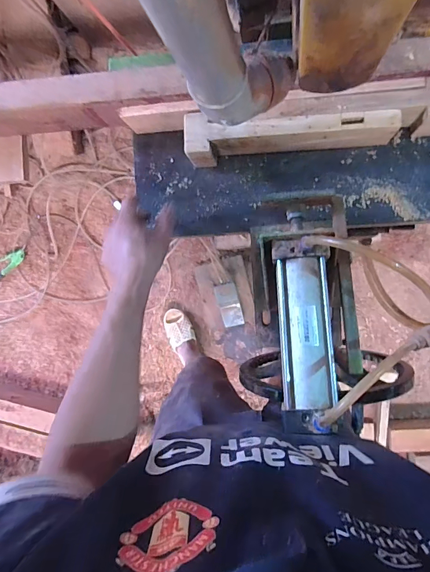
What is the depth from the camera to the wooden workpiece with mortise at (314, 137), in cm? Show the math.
Opposite edges: (183, 131), (414, 124)
True size parallel to the image plane ≈ 34.8 cm
Size in pixels = sqrt((414 - 183)^2 + (131 - 124)^2) = 231 px
Focal length ≈ 360 px
Depth = focal length * true size / size in pixels = 360 * 34.8 / 231 = 54.2 cm
